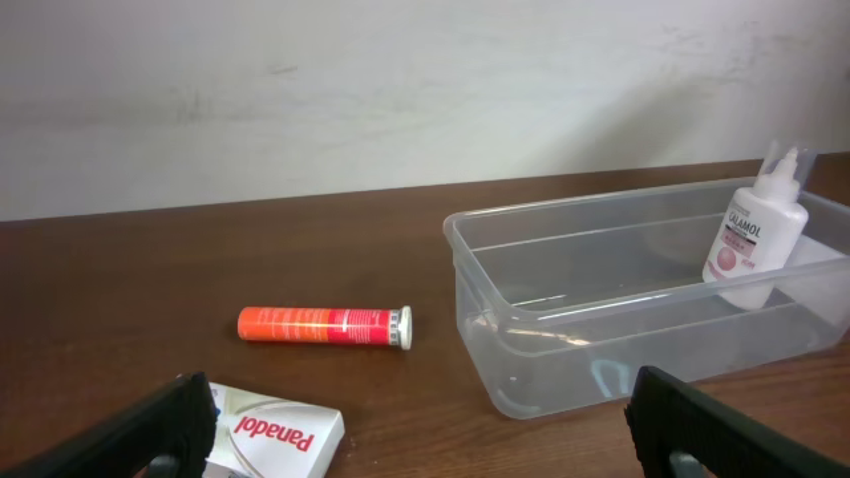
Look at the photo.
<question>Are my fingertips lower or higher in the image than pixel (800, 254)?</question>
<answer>Lower.</answer>
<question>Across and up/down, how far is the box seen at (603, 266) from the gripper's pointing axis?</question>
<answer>161 mm right, 121 mm down.</answer>
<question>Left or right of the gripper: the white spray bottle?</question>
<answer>Right.</answer>
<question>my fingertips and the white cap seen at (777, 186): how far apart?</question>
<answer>Roughly 390 mm.</answer>
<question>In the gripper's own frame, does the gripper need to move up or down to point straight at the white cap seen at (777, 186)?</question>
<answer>Down.</answer>
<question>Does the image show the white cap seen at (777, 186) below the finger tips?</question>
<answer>No.</answer>
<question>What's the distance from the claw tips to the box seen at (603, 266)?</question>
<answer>Roughly 337 mm.</answer>
